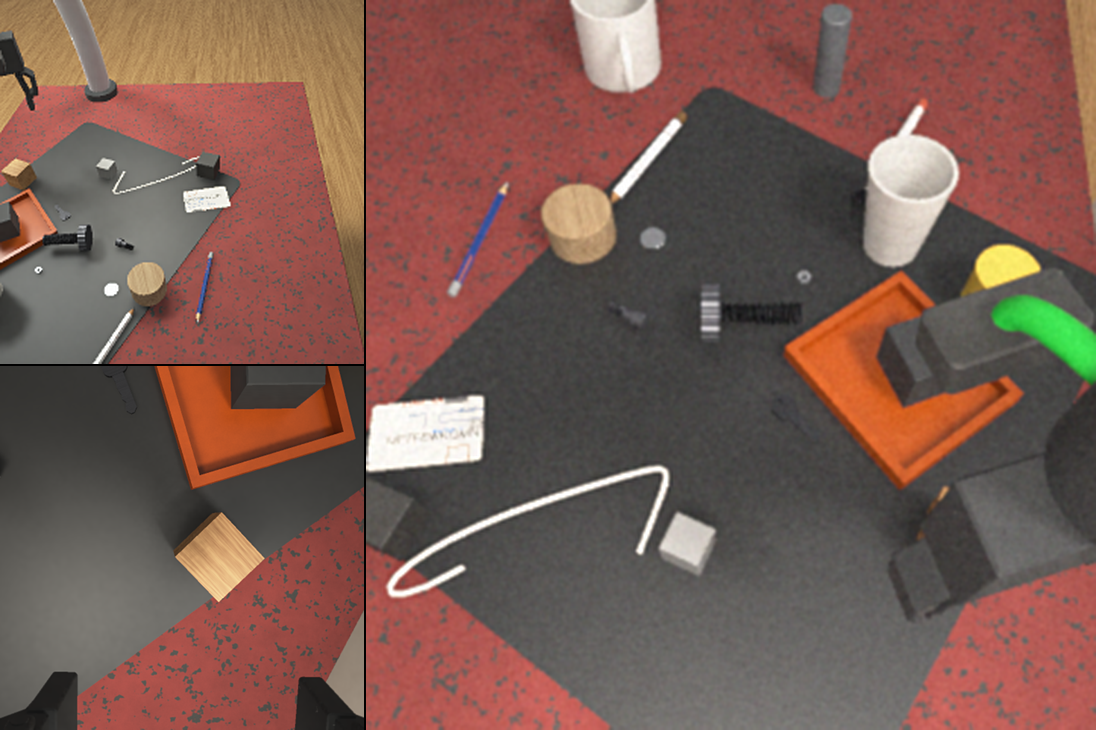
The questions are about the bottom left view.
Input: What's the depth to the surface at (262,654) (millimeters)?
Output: around 283 millimeters
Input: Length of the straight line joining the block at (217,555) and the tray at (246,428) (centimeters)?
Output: around 10.3 centimeters
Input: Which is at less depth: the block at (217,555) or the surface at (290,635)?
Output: the block at (217,555)
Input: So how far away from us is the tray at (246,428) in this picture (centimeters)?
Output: around 26.0 centimeters
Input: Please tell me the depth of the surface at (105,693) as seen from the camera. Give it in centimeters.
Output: around 27.8 centimeters
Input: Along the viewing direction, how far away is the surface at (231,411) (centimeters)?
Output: around 25.8 centimeters
